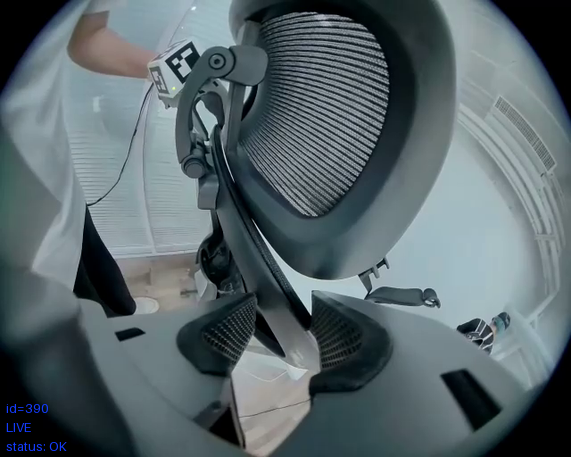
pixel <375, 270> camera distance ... 103.1 centimetres
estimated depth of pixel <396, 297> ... 93.3 centimetres
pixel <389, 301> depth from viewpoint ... 94.3 centimetres
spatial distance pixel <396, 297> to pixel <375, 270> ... 34.6 centimetres
